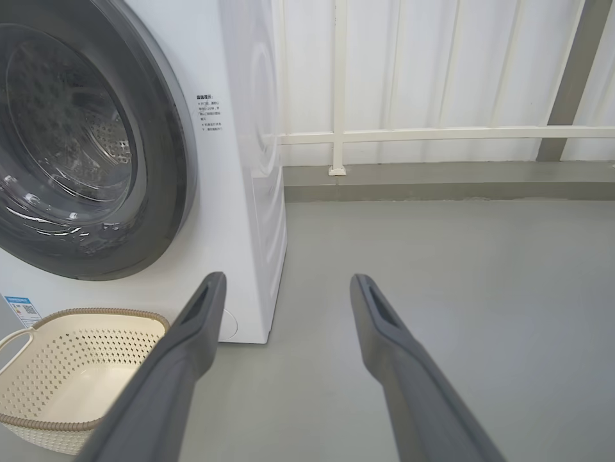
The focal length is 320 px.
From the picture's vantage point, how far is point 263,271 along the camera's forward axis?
592 millimetres

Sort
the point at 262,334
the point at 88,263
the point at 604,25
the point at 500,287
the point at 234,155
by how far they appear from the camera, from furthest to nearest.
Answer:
the point at 604,25
the point at 500,287
the point at 262,334
the point at 88,263
the point at 234,155

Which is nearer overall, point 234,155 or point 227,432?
point 234,155

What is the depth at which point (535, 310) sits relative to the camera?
2.370 feet

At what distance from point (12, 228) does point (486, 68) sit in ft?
4.675

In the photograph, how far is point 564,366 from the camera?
0.595m

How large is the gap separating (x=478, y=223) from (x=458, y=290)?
0.394 meters

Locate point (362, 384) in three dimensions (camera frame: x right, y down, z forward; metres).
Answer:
(0.098, 0.271, 0.568)

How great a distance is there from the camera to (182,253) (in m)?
0.515

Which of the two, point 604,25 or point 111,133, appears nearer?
point 111,133

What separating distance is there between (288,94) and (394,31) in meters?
0.411

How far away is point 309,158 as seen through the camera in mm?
1308

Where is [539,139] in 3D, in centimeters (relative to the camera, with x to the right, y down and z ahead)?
(92.9, -36.7, 132.8)

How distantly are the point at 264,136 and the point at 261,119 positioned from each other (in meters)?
0.040

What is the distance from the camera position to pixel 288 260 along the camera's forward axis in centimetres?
91.2

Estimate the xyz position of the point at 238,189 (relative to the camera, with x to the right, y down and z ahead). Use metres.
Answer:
(-0.100, -0.060, 0.455)

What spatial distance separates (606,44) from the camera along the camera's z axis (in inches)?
42.53

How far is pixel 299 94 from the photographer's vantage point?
1153 millimetres

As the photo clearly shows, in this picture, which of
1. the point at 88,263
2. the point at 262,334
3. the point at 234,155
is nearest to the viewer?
the point at 234,155

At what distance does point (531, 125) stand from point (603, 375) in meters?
0.988

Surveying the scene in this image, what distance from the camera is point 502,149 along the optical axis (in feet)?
4.434

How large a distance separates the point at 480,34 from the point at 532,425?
1.155m

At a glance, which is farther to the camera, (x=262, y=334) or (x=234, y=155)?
(x=262, y=334)
